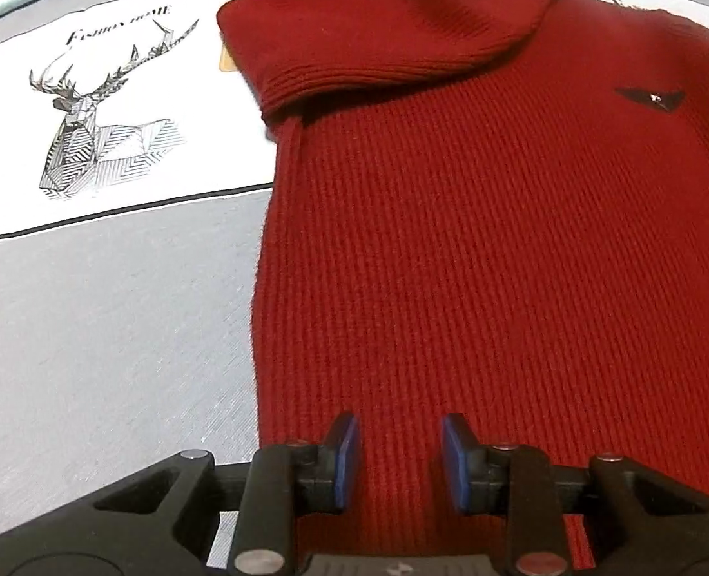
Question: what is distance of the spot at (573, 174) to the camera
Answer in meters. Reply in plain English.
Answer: The depth of the spot at (573, 174) is 0.280 meters.

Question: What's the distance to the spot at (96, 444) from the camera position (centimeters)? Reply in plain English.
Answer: The estimated depth of the spot at (96, 444) from the camera is 23.3 centimeters.

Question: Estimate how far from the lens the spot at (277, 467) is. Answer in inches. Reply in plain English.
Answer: Along the camera's viewing axis, the spot at (277, 467) is 3.6 inches out.

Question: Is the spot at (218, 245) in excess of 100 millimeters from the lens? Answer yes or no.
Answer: yes

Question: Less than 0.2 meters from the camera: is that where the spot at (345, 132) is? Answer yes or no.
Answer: no

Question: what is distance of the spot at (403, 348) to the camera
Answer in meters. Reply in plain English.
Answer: The z-distance from the camera to the spot at (403, 348) is 0.204 meters.

